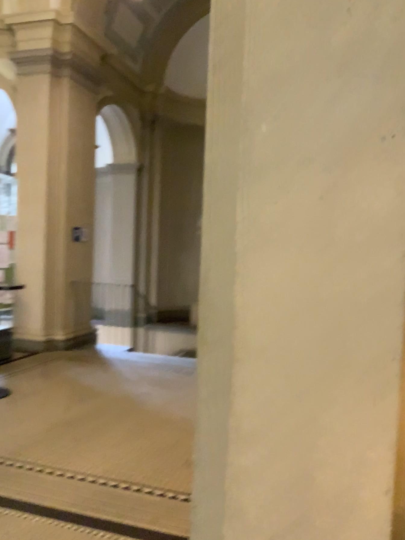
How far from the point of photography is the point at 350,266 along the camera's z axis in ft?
5.03

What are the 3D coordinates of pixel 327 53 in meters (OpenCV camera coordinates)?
(0.39, -0.68, 1.54)

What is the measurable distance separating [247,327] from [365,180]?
0.60m

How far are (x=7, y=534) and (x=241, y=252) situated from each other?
2.05 metres

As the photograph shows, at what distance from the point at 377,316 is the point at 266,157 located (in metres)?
0.62

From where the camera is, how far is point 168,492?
3026 millimetres

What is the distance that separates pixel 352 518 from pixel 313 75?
4.62ft

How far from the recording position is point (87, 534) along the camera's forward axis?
2589mm

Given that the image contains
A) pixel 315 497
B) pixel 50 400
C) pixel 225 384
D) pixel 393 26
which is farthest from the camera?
pixel 50 400

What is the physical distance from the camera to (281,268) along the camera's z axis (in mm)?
1598

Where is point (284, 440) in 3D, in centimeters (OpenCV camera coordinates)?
(27, 56, 161)

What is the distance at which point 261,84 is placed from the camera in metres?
1.60

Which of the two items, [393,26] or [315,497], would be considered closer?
[393,26]

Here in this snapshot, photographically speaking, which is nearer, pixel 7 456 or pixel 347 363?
pixel 347 363

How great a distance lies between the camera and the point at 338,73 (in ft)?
5.02

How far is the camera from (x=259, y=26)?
5.27 ft

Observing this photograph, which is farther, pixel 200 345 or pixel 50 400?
pixel 50 400

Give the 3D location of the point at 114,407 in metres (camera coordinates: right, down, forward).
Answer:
(-0.84, 1.31, 4.65)

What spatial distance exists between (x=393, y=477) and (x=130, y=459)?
2.29 m

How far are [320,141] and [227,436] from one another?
3.40 ft

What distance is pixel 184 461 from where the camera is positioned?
349 centimetres

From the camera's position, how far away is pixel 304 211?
5.16 ft

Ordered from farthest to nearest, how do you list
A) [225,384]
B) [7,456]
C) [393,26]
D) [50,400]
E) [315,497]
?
[50,400] > [7,456] > [225,384] > [315,497] > [393,26]
